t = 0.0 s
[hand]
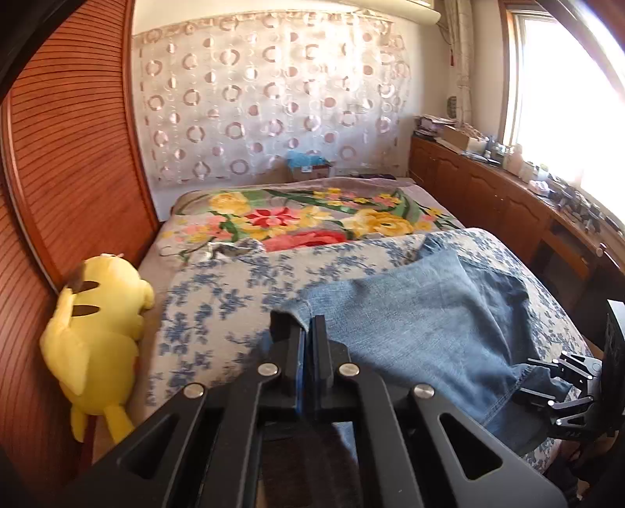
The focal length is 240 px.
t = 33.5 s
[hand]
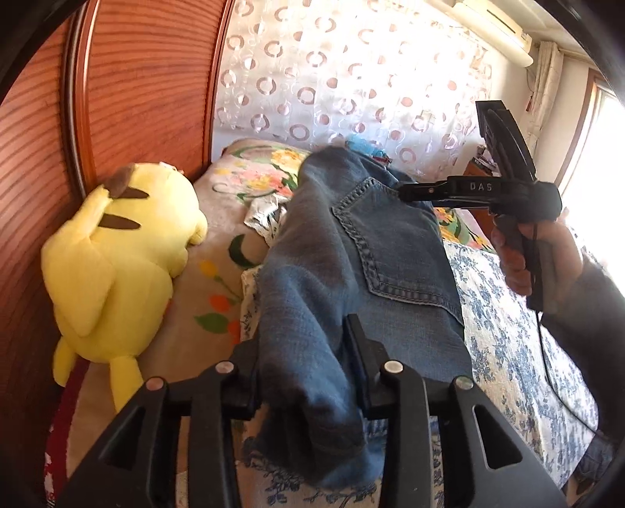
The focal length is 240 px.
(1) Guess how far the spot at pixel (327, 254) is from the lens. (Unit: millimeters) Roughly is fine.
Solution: Around 140 millimeters.
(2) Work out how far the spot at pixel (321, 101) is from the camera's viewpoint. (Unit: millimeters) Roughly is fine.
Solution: Depth: 1551 millimeters.
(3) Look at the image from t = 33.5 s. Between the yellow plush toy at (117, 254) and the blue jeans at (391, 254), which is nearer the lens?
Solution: The blue jeans, it seems.
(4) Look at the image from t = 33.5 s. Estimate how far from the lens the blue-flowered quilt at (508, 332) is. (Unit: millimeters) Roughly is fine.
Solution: Around 237 millimeters.
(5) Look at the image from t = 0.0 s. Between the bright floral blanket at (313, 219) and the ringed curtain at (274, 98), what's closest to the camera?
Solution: The bright floral blanket is the nearer one.
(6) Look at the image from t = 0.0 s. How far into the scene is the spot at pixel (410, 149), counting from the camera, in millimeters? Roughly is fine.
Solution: 1987 millimeters.
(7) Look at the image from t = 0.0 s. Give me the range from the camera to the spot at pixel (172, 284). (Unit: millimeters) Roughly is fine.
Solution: Roughly 334 millimeters from the viewpoint.
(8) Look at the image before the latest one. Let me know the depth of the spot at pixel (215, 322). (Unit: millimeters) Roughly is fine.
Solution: Roughly 284 millimeters.
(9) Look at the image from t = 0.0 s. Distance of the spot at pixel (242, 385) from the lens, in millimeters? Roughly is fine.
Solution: The spot at pixel (242, 385) sits about 64 millimeters away.
